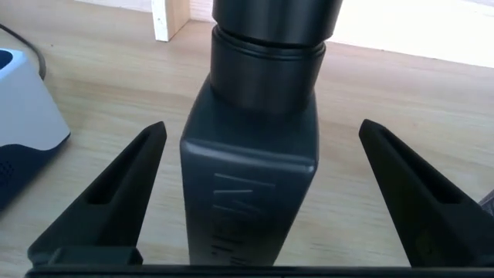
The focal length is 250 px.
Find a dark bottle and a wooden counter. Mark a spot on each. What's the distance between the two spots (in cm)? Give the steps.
Dark bottle: pixel (251, 161), depth ≈ 5.6 cm
Wooden counter: pixel (401, 92), depth ≈ 31.2 cm
Offset across the image ≈ 20.2 cm
Depth offset = 31.2 - 5.6 = 25.6 cm
Distance = sqrt(offset across the image^2 + depth offset^2) = sqrt(20.2^2 + 25.6^2) = 32.6 cm
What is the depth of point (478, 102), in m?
0.32
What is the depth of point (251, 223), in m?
0.07
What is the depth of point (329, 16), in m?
0.06
